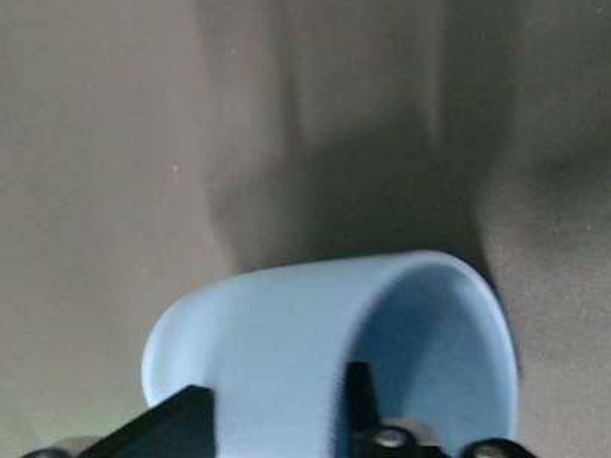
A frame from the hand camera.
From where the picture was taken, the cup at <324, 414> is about 123 millimetres away.
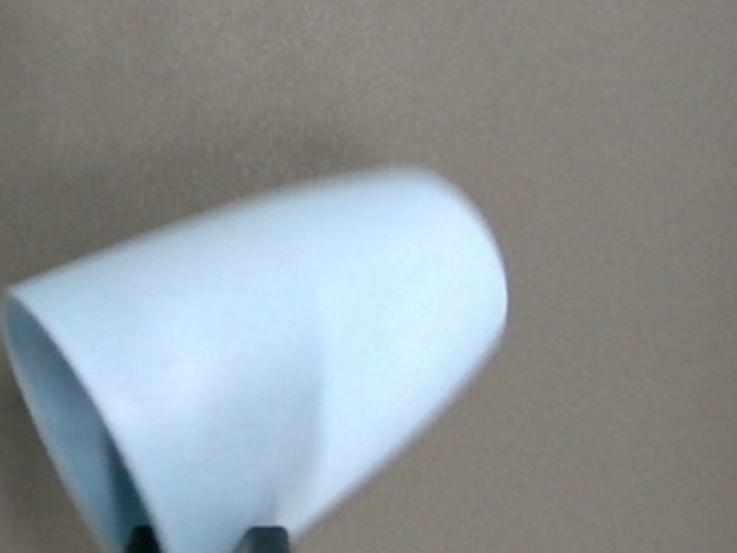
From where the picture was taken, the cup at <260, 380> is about 151 millimetres away.
